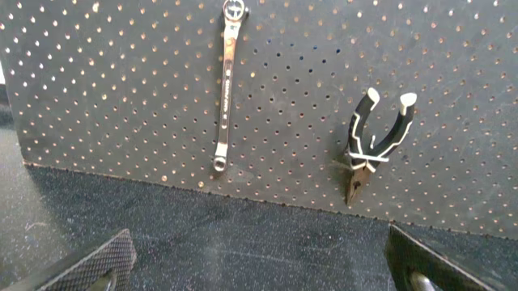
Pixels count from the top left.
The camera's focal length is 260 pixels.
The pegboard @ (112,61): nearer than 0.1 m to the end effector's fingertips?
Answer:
no
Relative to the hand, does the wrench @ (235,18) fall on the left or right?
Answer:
left
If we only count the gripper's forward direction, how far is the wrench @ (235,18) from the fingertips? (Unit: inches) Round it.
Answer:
9 in
